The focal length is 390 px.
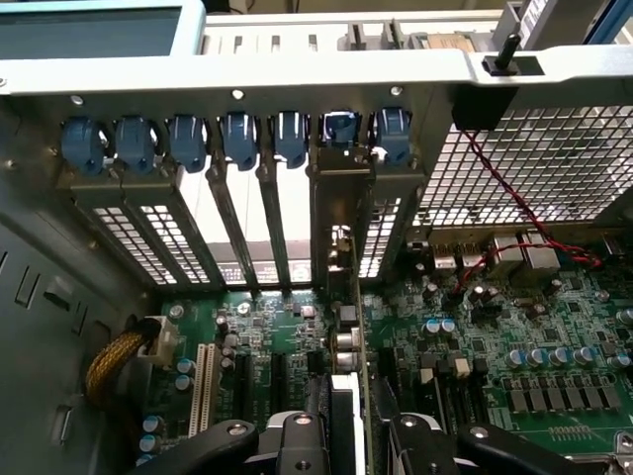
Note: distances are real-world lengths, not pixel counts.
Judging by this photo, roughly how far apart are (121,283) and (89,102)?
0.103m

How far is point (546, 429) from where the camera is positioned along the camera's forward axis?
0.208 metres

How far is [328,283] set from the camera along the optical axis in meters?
0.232

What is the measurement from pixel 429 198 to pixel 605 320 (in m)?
0.144

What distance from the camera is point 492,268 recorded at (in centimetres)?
24.2

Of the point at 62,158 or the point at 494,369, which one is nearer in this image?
the point at 62,158

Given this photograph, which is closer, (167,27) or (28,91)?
(28,91)

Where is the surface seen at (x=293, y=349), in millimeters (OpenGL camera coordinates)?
(-13, -64, -231)

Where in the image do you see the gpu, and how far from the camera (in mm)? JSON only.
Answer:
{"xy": [340, 228], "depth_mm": 189}

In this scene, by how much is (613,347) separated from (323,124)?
8.63 inches

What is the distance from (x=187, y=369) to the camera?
0.219 meters

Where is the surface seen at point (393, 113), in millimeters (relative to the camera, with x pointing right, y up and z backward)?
(30, 50, -150)

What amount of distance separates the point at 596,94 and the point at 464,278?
11.5 centimetres

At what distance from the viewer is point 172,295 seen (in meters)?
0.247

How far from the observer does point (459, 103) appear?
140 millimetres

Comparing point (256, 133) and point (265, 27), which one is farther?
point (265, 27)

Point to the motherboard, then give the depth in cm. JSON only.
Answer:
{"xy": [514, 327], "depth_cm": 23.7}

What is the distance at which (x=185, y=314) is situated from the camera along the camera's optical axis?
24.1 centimetres

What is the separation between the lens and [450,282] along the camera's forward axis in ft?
0.822
